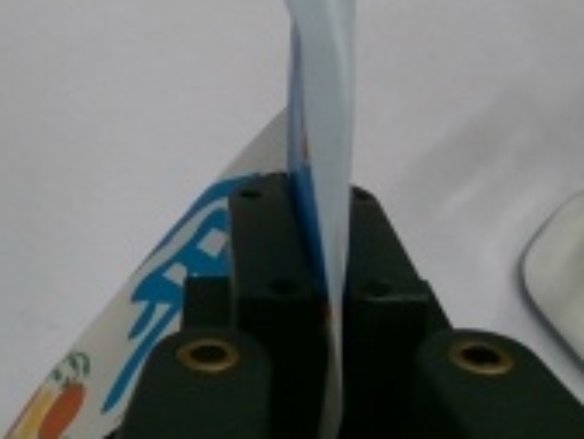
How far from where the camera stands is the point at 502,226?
32.0 centimetres

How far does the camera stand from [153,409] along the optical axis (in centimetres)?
6.7

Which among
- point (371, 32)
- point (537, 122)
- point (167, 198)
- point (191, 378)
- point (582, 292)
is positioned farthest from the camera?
point (537, 122)

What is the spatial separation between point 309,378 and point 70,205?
0.167 meters

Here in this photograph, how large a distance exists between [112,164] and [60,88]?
0.105 ft

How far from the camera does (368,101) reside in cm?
31.3

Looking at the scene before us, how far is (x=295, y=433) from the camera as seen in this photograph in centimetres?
8.4

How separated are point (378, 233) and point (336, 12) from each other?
29 mm

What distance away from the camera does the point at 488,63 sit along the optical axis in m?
0.359

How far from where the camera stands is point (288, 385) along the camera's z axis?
84mm

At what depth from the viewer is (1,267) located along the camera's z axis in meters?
0.215

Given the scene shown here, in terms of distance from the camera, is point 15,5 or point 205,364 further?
point 15,5

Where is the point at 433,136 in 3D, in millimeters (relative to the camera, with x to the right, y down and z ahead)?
(58, -35, 323)

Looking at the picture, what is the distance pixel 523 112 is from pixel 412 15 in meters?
0.068

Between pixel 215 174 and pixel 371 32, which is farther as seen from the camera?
pixel 371 32

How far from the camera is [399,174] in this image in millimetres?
305

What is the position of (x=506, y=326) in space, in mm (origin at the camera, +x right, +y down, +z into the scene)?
(82, 42, 298)

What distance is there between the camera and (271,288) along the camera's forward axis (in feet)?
0.285

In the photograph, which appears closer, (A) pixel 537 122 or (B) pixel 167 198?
(B) pixel 167 198

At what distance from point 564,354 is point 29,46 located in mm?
235

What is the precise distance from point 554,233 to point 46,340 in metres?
0.198

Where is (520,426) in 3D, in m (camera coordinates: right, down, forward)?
(0.020, 0.018, 0.067)

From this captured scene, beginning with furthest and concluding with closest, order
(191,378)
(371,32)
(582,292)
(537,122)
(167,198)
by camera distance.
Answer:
(537,122), (371,32), (582,292), (167,198), (191,378)
